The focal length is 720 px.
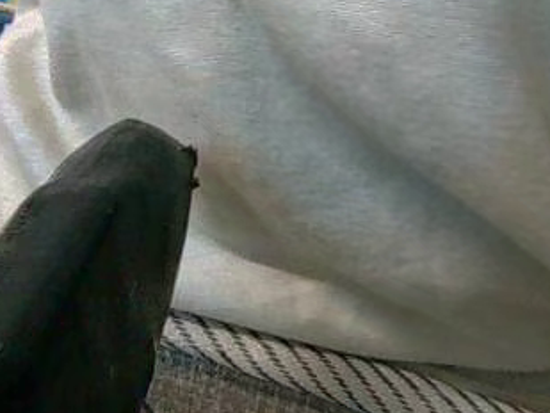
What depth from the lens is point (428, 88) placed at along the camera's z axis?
73 millimetres

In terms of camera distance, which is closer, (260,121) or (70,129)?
(260,121)

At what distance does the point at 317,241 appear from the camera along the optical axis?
0.366 ft

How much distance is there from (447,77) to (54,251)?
4.0 centimetres

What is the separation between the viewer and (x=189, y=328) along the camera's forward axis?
0.15 metres

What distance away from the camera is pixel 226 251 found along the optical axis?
13.3cm

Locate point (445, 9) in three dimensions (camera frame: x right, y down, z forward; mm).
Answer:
(16, -19, 67)

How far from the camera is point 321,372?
142mm

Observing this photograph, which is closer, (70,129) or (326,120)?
(326,120)

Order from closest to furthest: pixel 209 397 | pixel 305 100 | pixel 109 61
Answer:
pixel 305 100 → pixel 109 61 → pixel 209 397

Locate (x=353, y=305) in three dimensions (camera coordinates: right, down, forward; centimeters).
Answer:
(1.4, 1.7, 12.7)

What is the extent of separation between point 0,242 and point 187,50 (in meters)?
0.04

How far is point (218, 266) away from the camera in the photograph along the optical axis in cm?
13.6

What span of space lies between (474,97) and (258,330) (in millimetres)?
81

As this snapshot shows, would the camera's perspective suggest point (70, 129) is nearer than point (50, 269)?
No

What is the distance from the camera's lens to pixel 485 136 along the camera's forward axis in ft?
0.24

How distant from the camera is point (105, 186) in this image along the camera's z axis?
7.9cm

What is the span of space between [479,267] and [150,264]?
4.4 centimetres

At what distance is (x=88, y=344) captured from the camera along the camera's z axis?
71 millimetres

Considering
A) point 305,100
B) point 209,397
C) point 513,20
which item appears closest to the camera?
point 513,20

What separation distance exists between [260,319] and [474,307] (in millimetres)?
44

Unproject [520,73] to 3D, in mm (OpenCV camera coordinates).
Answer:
(24, -13, 68)

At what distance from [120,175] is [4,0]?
127 millimetres
